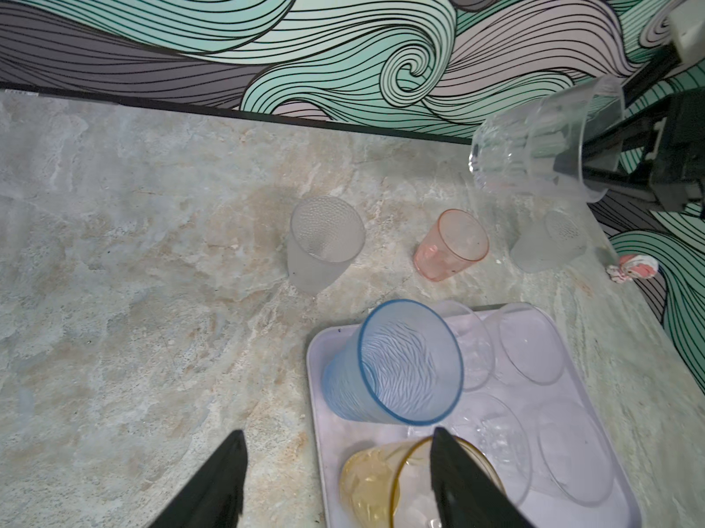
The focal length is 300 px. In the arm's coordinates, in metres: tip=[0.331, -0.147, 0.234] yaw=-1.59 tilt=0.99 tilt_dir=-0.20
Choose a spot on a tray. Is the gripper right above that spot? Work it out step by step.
Tray: at (343, 437)
Where the gripper would land: (272, 446)
Error right in the image ≈ 0.072 m
Error up in the image ≈ 0.007 m
Image right, in the arm's axes = (cos(yaw), sin(yaw)) = (cos(-1.59), sin(-1.59)) = (-0.019, -1.000)
Image up, in the arm's axes = (-sin(yaw), cos(yaw)) = (1.000, -0.019)
Move = error right × image right + error up × image up = 0.072 × (-0.019, -1.000) + 0.007 × (1.000, -0.019) = (0.006, -0.072) m
New position = tip + move = (0.331, -0.147) + (0.006, -0.072) = (0.337, -0.219) m
Distance to move = √(0.006² + (-0.072)²) = 0.072 m
Lined up (within 0.02 m)? 0.072 ≥ 0.02, so no
